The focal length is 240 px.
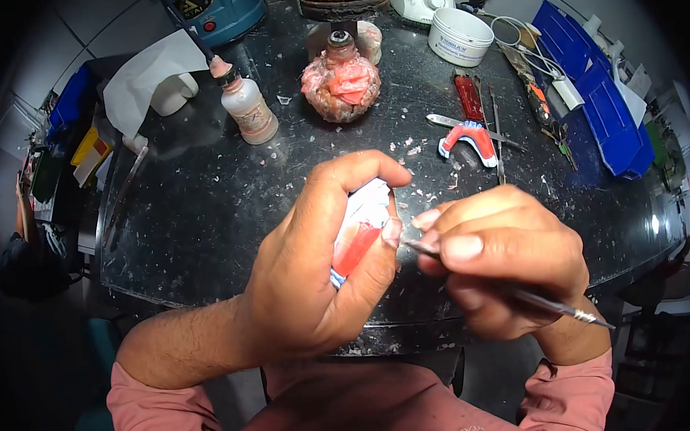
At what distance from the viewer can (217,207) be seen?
236 mm

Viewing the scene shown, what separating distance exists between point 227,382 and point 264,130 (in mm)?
1140

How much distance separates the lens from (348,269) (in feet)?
0.36

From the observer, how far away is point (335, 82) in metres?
0.18

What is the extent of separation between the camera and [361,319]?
4.33 inches

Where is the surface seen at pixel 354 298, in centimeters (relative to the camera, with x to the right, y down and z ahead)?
(0.4, 3.8, 10.6)

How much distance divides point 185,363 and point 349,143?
0.27 m

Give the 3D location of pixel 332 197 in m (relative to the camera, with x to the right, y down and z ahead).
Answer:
(-0.005, -0.007, 0.097)

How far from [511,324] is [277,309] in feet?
0.36

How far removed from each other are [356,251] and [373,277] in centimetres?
1.4

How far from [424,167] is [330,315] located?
0.617 ft

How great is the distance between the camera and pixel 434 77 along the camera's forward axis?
0.881ft

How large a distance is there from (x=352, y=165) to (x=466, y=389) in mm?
1285

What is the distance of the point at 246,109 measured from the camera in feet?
0.64

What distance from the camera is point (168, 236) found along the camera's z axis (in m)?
0.23

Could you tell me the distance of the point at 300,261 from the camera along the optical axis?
0.313 feet

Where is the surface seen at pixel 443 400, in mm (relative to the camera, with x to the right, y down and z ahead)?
(122, 229, 211)

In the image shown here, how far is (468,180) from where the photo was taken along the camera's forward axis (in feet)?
0.78
